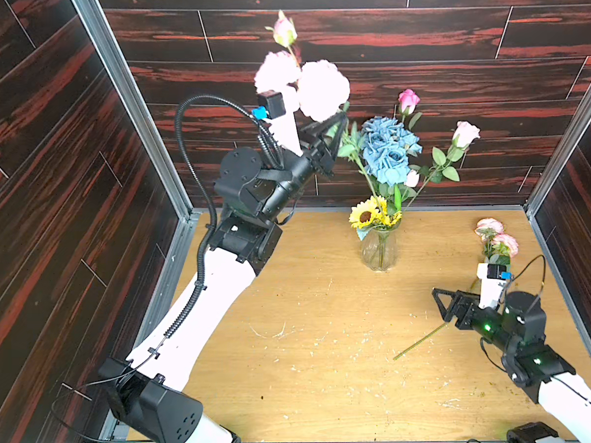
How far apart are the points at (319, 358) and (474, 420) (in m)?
0.381
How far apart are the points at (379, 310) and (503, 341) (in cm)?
37.5
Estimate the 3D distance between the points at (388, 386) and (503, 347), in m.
0.312
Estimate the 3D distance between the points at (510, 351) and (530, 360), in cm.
3.4
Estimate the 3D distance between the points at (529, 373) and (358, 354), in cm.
42.2
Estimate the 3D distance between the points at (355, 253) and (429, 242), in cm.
23.9
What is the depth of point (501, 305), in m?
0.637
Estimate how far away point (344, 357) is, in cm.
90.9
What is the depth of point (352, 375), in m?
0.878
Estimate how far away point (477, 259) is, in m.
1.096
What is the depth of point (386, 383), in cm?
86.5
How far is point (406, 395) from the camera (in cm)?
84.8
